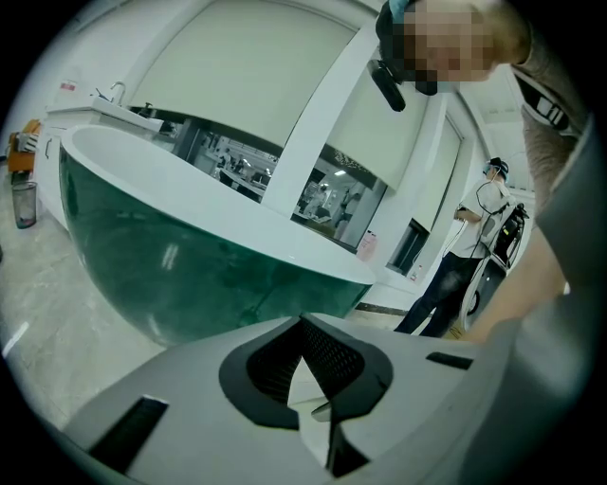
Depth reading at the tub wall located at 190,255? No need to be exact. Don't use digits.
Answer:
nineteen centimetres
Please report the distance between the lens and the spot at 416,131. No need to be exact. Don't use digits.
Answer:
eighty-nine centimetres
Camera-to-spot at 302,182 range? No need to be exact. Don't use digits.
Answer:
eighty centimetres
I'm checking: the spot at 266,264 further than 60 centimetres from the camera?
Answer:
no
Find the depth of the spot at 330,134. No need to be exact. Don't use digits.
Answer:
eighty-three centimetres
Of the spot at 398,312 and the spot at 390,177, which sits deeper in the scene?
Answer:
the spot at 398,312
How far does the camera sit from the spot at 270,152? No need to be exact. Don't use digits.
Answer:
ninety-eight centimetres
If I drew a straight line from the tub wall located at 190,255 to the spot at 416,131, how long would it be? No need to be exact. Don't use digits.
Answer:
one hundred seventy-five centimetres
